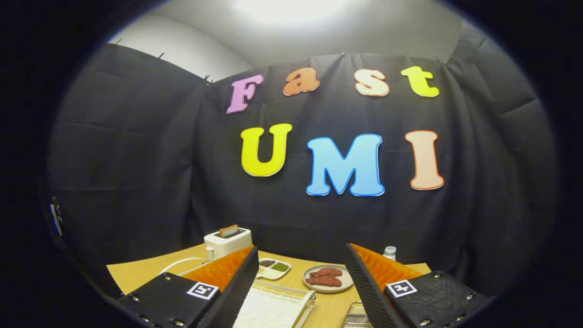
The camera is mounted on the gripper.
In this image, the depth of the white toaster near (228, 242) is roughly 58.2 cm.
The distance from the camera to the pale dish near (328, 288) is 43.3 cm.
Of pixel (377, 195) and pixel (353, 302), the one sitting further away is pixel (377, 195).
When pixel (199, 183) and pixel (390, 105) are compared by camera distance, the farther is pixel (199, 183).
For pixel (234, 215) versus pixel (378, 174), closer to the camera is pixel (378, 174).
